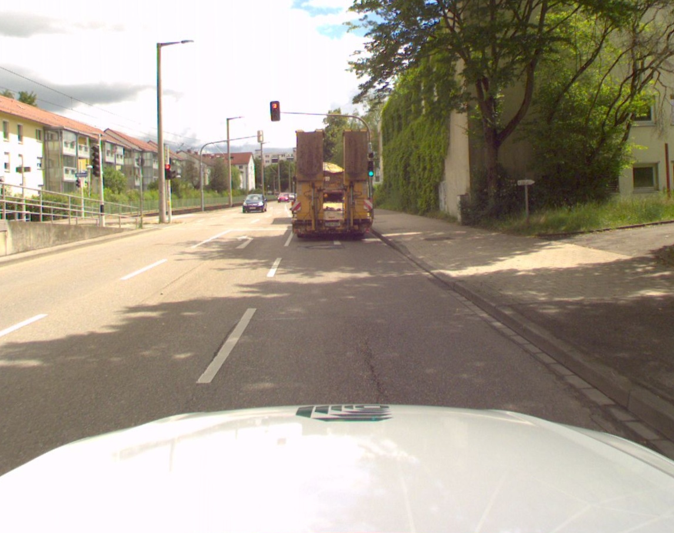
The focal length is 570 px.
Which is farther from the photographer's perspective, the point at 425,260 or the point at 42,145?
the point at 42,145

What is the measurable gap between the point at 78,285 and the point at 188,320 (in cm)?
394

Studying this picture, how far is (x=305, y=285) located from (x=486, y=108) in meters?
11.8

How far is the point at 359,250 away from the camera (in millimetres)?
15055

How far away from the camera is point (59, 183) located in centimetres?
5476

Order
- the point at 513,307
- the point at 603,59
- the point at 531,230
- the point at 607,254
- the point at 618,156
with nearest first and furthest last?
1. the point at 513,307
2. the point at 607,254
3. the point at 531,230
4. the point at 618,156
5. the point at 603,59

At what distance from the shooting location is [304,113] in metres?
29.3

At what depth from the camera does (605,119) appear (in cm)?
1733

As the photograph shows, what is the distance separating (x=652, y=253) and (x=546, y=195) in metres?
8.71

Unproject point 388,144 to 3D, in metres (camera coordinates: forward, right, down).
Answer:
(46.38, 4.24, -10.04)

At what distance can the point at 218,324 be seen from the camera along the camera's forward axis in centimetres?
695

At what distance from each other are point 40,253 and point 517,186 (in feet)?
47.8

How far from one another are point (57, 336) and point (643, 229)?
12029 millimetres

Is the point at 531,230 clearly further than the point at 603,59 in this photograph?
No

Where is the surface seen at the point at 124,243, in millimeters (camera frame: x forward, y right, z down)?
(18642, -6929, -793)

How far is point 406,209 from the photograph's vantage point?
3384 centimetres

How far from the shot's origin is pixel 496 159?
19.1 meters

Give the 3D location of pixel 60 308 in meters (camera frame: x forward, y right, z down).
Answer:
(7.96, -3.80, 0.54)

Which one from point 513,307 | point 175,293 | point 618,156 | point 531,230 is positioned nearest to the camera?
point 513,307

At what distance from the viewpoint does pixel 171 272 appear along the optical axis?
1159 cm

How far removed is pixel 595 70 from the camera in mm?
19994

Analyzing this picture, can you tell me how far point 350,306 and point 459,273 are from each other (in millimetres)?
3304
